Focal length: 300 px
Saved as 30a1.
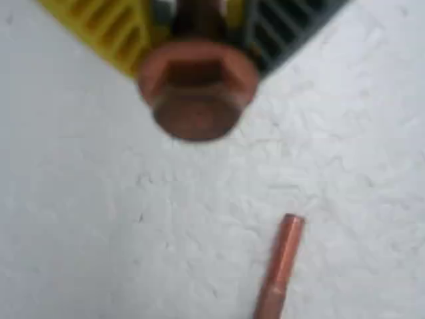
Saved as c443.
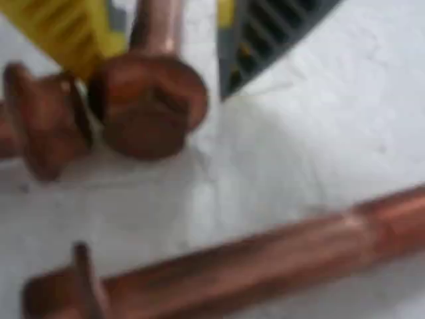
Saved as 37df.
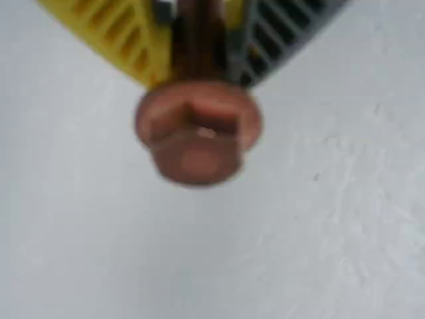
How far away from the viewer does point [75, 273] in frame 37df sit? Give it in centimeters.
21.9 cm.
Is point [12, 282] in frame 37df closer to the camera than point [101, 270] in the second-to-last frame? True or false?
False.
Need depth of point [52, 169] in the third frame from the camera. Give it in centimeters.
22.4 cm.
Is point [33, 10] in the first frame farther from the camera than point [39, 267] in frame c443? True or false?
True.
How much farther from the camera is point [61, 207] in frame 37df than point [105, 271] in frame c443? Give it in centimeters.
8.3 cm.
